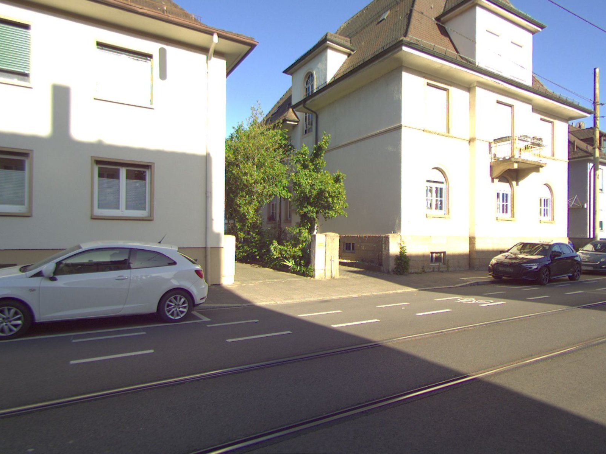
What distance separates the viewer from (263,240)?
16242mm

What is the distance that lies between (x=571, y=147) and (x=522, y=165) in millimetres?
14090

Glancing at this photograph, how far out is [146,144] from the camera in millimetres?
10019

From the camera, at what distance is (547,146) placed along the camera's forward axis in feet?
69.8

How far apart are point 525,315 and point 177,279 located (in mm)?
6576

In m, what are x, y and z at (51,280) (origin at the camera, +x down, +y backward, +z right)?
(0.80, -5.77, -3.93)

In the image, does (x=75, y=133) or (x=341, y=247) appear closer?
(x=75, y=133)

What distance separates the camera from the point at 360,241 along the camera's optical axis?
16.8m

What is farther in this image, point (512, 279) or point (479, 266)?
point (479, 266)

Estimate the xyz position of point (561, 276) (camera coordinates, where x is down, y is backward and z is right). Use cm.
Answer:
(189, -1490, 1024)

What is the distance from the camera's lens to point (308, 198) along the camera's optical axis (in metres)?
13.5

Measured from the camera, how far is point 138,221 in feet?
32.4

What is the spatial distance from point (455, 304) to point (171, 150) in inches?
324

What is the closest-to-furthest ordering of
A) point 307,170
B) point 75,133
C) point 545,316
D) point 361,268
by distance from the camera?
point 545,316 < point 75,133 < point 307,170 < point 361,268

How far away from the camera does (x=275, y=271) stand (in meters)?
13.8

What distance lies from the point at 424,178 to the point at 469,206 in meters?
2.55

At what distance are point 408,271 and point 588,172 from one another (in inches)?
678

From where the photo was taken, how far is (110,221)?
31.3 ft

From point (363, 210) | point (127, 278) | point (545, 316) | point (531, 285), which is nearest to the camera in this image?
point (127, 278)

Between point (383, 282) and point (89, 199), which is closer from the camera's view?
point (89, 199)

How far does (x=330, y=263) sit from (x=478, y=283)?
5.09 m

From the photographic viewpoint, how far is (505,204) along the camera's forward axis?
61.2 ft

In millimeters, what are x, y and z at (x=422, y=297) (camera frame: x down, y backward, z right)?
(1736, -9622, 3082)
